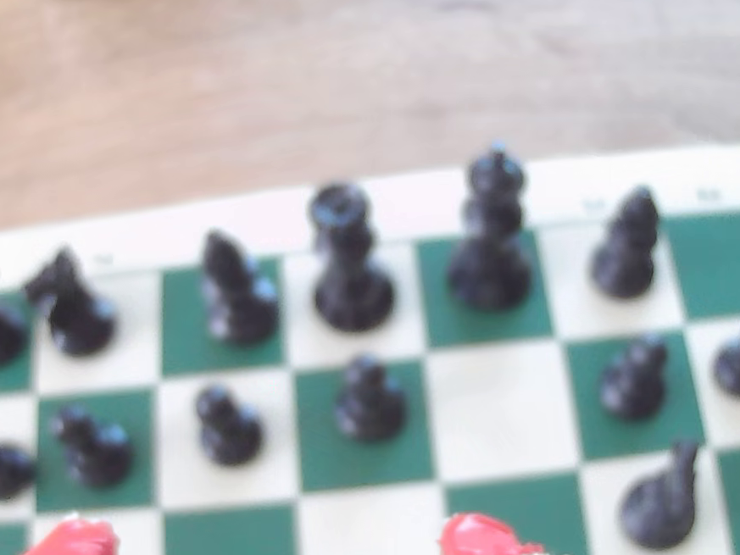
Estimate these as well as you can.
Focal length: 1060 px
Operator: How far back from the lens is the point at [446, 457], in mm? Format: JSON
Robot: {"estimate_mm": 270}
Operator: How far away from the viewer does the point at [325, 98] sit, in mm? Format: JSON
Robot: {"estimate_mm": 333}
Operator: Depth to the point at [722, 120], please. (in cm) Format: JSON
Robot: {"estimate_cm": 31.9}
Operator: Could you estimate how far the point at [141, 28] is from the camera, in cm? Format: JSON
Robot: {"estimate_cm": 35.5}
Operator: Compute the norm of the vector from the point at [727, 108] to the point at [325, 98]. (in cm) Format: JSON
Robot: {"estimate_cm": 13.2}
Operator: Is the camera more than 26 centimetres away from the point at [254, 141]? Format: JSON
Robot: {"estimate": true}
